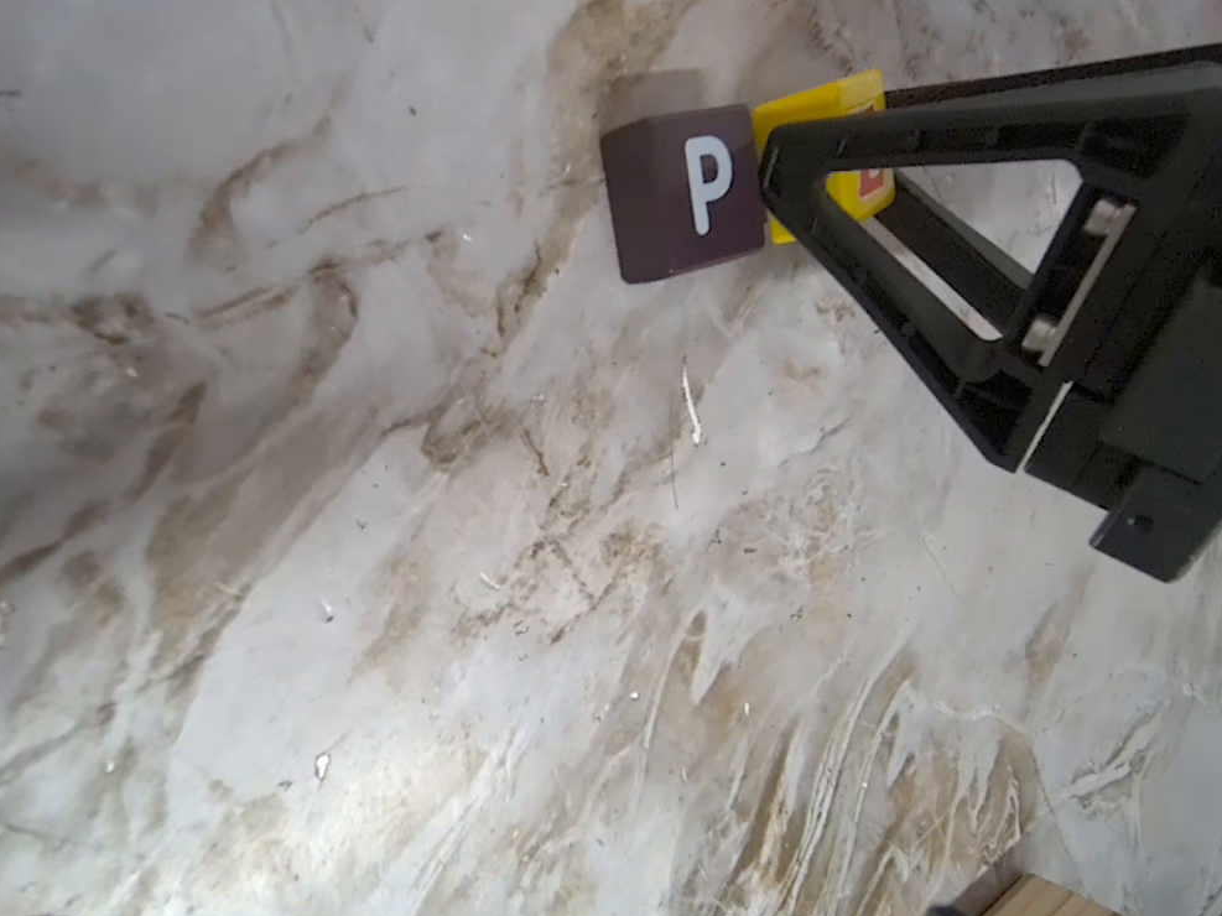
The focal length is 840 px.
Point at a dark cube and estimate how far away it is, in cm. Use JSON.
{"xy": [679, 164], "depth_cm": 16.6}
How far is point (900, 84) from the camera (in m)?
0.226
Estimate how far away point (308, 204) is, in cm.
14.2
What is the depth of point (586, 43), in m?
0.170
